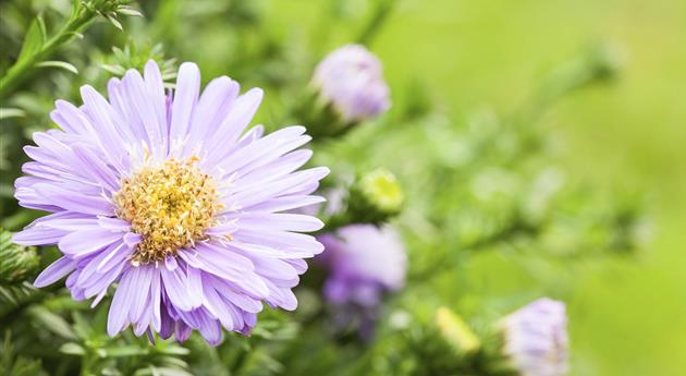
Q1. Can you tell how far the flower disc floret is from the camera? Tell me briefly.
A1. The distance from the camera to the flower disc floret is 0.152 m.

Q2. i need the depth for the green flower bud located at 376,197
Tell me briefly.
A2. The camera sees the green flower bud located at 376,197 at a depth of 0.171 m.

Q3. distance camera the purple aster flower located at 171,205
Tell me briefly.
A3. The distance from the camera to the purple aster flower located at 171,205 is 0.153 m.

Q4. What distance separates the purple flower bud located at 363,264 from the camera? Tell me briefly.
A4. The depth of the purple flower bud located at 363,264 is 0.205 m.

